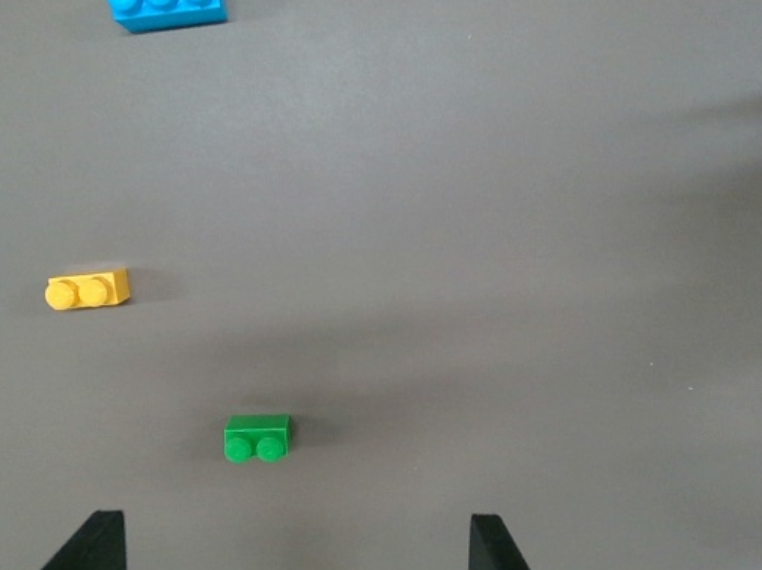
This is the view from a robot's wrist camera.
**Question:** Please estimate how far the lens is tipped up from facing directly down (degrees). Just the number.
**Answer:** 11

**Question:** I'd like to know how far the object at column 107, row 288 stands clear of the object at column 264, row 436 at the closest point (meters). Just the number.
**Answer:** 0.16

